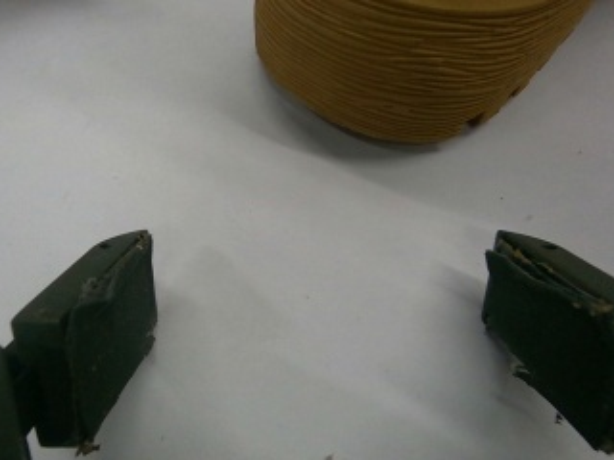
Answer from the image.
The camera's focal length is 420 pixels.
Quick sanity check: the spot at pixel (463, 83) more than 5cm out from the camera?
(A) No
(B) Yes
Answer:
(B)
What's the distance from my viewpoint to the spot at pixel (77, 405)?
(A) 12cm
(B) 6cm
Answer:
(B)
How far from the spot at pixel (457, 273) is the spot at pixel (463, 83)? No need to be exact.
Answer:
5cm
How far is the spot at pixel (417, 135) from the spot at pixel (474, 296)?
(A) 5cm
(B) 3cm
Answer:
(A)
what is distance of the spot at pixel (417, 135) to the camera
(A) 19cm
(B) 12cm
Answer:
(B)
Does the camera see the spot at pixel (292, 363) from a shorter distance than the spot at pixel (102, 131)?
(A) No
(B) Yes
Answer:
(B)
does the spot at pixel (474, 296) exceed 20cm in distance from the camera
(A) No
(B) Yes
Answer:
(A)
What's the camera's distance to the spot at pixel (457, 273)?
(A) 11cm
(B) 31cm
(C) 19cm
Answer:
(A)
